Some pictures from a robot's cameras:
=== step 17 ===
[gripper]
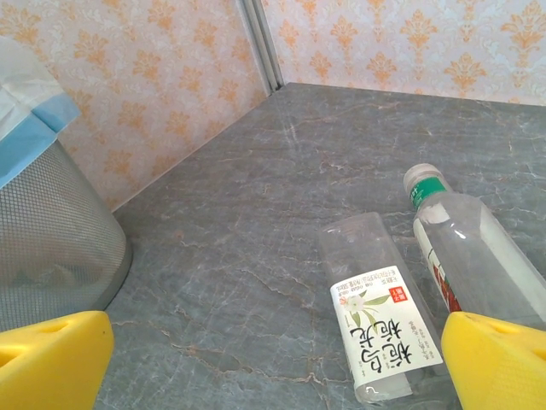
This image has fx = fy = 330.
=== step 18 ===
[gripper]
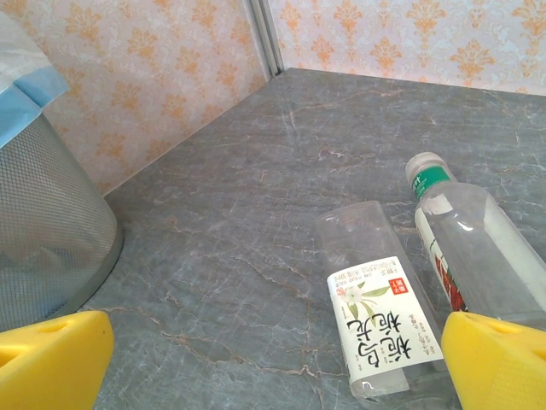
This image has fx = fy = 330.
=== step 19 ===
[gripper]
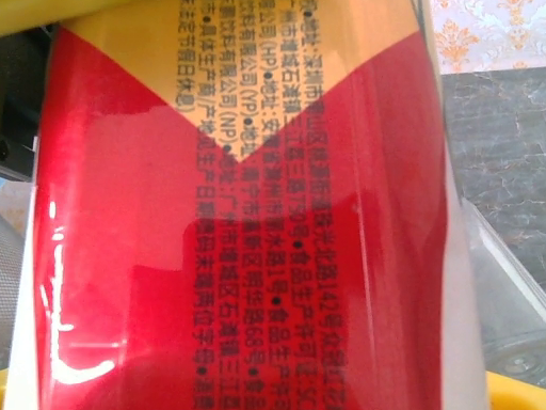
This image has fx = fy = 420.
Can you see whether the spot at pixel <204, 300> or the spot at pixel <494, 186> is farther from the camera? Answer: spot at pixel <494, 186>
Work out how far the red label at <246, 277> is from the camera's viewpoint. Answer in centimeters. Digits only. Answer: 5.1
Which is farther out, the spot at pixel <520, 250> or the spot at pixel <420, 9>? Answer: spot at pixel <520, 250>
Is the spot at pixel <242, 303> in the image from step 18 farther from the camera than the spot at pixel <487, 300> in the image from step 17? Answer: yes
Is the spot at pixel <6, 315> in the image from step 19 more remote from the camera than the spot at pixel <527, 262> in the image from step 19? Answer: yes
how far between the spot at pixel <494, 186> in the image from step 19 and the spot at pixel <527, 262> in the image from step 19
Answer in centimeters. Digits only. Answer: 8.9
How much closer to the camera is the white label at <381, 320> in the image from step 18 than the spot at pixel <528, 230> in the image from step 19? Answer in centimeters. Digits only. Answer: 10.6
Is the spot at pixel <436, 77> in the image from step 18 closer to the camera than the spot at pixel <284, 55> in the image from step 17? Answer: yes
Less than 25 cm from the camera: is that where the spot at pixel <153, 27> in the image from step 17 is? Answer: no
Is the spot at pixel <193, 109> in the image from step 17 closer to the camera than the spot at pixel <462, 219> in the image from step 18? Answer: no
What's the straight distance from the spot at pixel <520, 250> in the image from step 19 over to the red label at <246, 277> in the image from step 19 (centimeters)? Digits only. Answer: 33.5
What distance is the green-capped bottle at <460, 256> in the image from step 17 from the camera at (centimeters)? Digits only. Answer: 25.2
